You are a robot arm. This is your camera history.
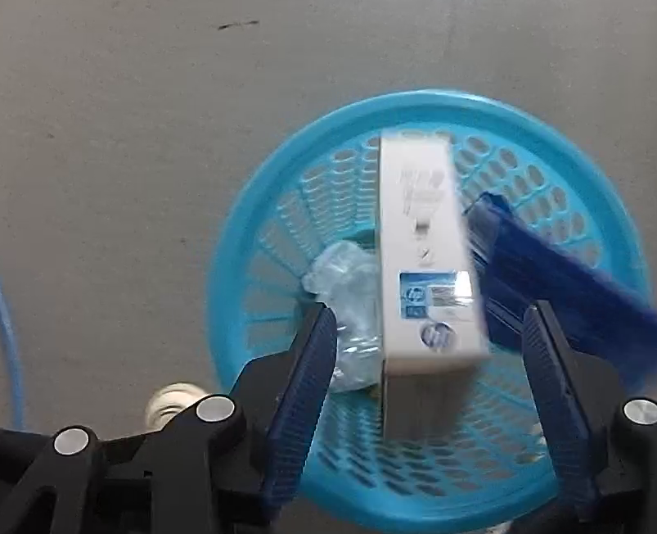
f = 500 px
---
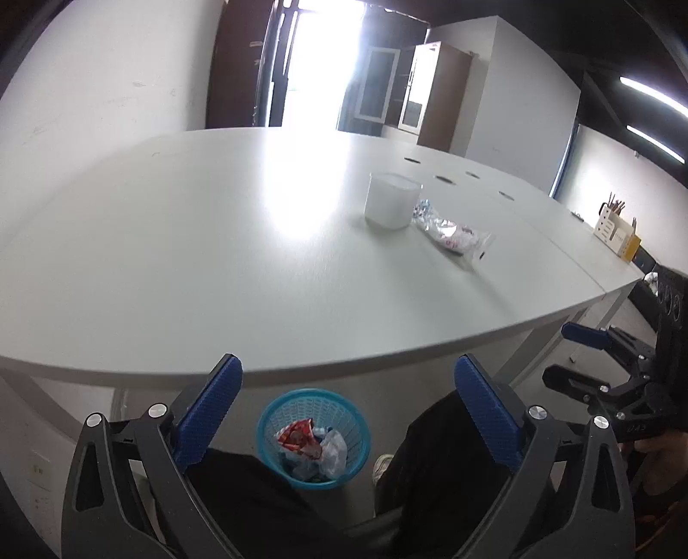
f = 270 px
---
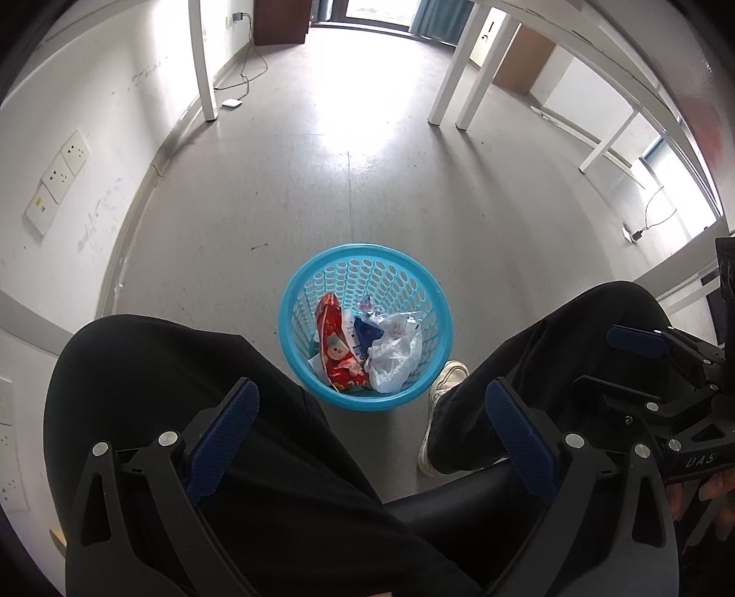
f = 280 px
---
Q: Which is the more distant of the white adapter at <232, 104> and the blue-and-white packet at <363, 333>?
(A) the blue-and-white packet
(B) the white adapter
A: (B) the white adapter
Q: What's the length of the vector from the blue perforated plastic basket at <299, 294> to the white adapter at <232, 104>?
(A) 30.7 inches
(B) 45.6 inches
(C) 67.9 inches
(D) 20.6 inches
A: (B) 45.6 inches
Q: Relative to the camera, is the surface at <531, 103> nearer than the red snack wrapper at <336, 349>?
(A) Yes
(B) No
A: (B) No
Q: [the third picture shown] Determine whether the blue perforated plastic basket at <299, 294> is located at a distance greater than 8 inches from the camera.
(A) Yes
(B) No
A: (A) Yes
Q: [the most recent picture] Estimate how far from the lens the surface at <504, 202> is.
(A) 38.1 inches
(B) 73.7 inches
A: (A) 38.1 inches
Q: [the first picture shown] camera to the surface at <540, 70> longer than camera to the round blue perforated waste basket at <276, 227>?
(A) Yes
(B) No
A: (A) Yes
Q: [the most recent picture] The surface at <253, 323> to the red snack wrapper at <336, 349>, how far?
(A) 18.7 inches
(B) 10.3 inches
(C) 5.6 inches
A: (B) 10.3 inches
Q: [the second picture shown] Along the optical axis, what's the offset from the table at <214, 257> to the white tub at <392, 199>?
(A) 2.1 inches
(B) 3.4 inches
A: (B) 3.4 inches
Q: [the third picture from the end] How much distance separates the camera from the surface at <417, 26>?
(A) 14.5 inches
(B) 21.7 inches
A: (B) 21.7 inches
